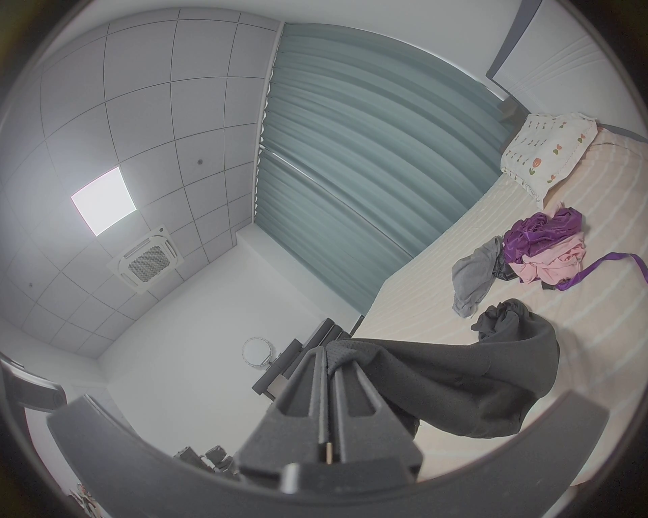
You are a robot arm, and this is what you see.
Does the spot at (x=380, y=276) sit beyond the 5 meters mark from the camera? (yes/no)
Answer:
no
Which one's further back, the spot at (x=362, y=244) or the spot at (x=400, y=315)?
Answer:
the spot at (x=362, y=244)
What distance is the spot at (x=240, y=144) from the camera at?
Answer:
approximately 1.96 meters
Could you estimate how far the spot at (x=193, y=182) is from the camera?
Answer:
approximately 1.77 meters
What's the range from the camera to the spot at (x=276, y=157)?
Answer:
approximately 2.18 meters
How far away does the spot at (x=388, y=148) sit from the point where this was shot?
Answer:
approximately 1.38 meters
